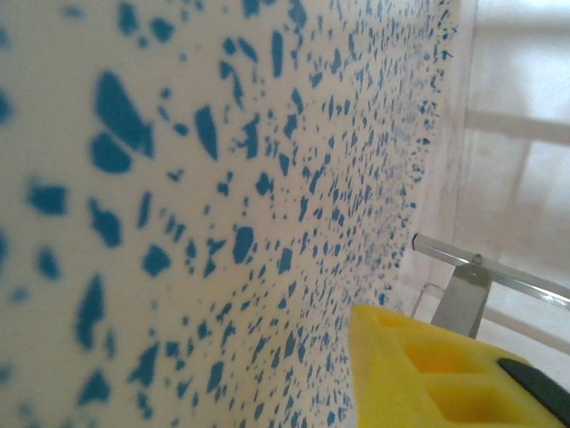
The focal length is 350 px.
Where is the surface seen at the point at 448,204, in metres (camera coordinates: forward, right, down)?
(0.409, 0.194, -0.009)

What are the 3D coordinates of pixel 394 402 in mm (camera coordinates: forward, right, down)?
(59, 19, 33)

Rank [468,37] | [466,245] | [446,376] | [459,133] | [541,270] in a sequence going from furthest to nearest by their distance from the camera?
[466,245] > [541,270] > [459,133] > [468,37] > [446,376]

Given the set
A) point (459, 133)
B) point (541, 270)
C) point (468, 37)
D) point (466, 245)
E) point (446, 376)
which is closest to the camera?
point (446, 376)

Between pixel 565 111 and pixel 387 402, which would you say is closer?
pixel 387 402

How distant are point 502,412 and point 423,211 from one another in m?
0.292

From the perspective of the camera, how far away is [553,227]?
386mm

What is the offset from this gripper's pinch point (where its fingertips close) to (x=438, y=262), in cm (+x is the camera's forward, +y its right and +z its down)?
(24.4, 15.0, 1.9)

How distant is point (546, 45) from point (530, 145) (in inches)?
3.86

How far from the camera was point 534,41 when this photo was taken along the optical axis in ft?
0.876

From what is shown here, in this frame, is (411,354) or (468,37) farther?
(468,37)

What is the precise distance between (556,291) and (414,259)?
11.2cm

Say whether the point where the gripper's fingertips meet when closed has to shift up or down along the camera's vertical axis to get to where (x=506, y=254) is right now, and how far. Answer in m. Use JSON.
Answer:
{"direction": "down", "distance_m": 0.027}

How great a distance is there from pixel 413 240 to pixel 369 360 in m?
0.269

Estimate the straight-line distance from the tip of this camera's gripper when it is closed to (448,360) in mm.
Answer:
41

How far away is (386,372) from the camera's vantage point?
0.063 metres

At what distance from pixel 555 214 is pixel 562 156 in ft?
0.267

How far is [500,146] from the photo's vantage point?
351 mm

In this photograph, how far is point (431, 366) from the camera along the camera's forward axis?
72mm

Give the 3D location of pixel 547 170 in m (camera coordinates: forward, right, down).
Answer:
(0.340, 0.259, -0.041)

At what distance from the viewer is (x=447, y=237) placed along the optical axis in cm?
46.8

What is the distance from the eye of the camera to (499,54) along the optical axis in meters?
0.289

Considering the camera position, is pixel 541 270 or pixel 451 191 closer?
pixel 451 191

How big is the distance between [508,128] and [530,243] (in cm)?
17.4

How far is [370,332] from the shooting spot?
7.5cm

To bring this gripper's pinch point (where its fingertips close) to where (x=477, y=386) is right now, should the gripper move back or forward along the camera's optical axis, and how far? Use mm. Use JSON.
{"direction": "back", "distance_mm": 38}

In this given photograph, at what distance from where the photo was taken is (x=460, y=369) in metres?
0.065
